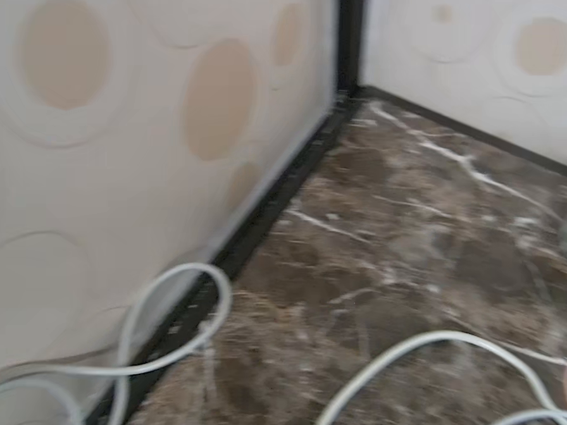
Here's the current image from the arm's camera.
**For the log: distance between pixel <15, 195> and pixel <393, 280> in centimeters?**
30.4cm

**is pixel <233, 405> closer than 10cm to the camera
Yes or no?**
No

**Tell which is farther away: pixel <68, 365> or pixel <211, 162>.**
Pixel <211, 162>

